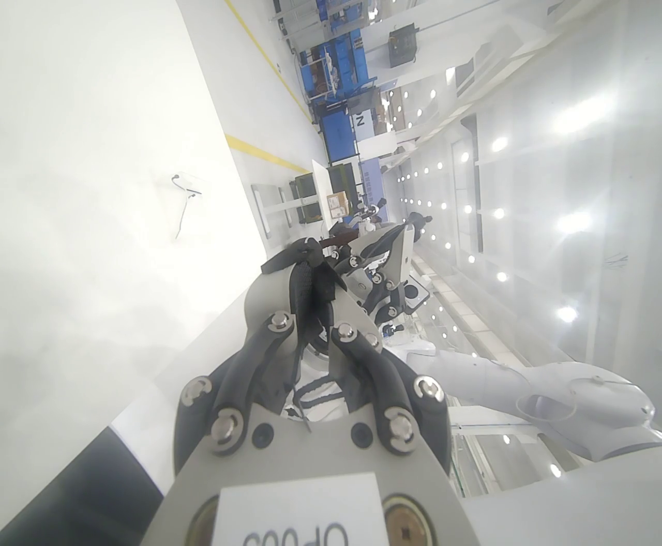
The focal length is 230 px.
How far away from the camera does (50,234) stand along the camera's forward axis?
0.208 meters

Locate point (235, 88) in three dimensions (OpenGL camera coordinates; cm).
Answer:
(-76.0, 167.2, -211.3)

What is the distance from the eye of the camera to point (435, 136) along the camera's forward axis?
19.717ft

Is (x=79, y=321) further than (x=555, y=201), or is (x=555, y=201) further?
(x=555, y=201)

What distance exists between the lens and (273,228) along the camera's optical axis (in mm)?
2347

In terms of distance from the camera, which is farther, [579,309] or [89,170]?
[579,309]

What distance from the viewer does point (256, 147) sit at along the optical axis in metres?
2.315

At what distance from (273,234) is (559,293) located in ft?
16.865

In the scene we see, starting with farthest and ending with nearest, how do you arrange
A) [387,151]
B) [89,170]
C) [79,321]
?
[387,151] > [89,170] > [79,321]

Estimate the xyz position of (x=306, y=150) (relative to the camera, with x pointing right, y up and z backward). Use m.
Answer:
(-0.217, 2.265, -4.311)

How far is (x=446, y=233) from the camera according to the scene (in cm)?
641.9

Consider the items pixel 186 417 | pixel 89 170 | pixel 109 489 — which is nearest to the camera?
pixel 186 417

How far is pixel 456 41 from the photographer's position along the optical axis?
172.49 inches

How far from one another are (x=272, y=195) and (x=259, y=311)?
100.53 inches

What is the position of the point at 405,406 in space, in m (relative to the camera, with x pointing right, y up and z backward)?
(0.025, -0.038, -0.065)

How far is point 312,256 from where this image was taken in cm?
13.1

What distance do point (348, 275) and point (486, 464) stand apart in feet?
20.140

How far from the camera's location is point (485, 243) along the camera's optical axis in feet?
17.936

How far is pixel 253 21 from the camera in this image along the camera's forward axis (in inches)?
110.88

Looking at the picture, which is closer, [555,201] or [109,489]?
[109,489]

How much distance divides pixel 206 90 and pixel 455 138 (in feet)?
23.321

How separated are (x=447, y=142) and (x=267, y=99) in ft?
16.997

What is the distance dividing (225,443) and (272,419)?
13 mm
